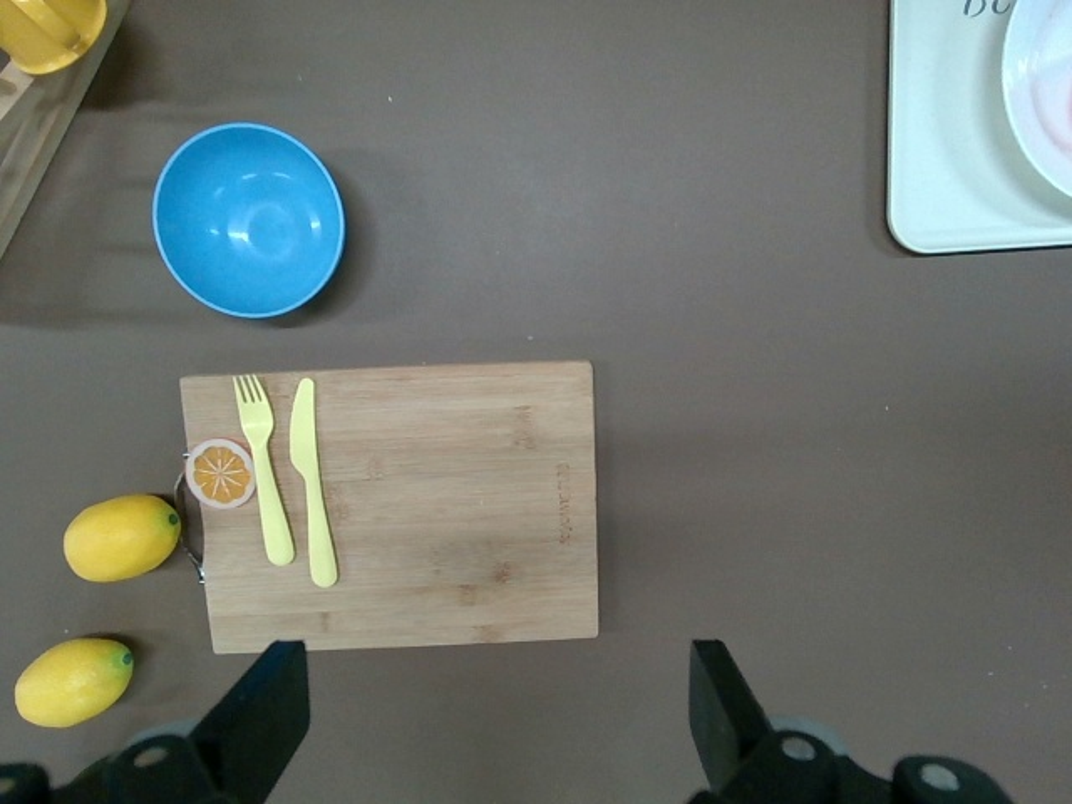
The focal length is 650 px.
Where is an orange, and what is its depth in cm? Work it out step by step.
Position in the image: (221, 481)
Endpoints: (220, 439), (220, 508)
Span in the image = 508 - 439 = 69 px
Actual span ~ 5.7 cm
Distance = focal length * actual span / span in the image = 650 * 5.7 / 69 = 53.7 cm
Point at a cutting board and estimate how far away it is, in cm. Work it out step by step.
Position in the image: (459, 468)
Endpoints: (201, 515), (594, 499)
Span in the image = sqrt((594 - 201)**2 + (515 - 499)**2) = 393 px
Actual span ~ 32.4 cm
Distance = focal length * actual span / span in the image = 650 * 32.4 / 393 = 53.6 cm
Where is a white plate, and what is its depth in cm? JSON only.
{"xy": [1035, 59], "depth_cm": 51.1}
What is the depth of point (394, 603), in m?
0.546
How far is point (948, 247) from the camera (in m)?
0.528
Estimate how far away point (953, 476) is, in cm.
55.9
